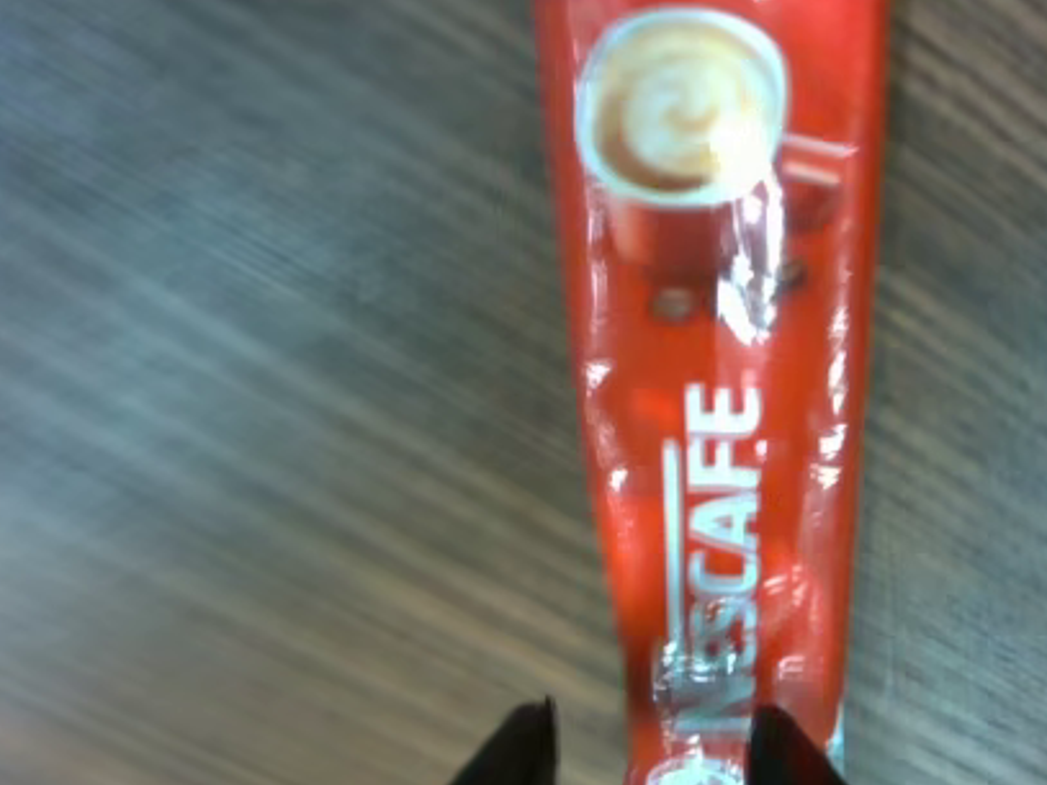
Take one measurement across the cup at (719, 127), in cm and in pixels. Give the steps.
Actual size ~ 1.8 cm
Endpoints: (608, 205), (788, 81)
Size in the image = sqrt((788 - 608)**2 + (205 - 81)**2) = 219 px
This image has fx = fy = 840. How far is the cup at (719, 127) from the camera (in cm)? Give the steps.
Distance from the camera = focal length * actual size / size in the image = 840 * 1.8 / 219 = 6.9 cm
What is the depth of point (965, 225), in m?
0.084
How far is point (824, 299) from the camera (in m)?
0.077
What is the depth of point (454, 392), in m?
0.100
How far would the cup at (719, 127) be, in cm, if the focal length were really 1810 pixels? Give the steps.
Distance from the camera = focal length * actual size / size in the image = 1810 * 1.8 / 219 = 14.9 cm
